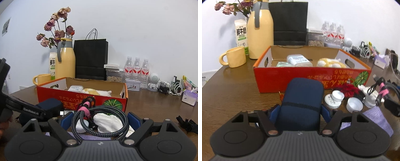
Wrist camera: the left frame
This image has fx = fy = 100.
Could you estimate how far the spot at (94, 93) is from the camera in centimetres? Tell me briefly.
30.5cm from the camera.

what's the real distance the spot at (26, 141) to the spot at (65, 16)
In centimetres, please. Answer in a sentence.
That's roughly 65.9cm.

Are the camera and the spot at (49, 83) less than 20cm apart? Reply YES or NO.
NO

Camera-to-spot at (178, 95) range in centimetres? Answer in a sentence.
It's about 54.0cm away.

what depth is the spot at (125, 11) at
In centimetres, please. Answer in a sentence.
I'd estimate 64.2cm.

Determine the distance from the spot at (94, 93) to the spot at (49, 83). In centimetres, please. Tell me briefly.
roughly 22.4cm

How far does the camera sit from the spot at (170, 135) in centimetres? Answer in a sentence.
It's roughly 4.9cm from the lens.

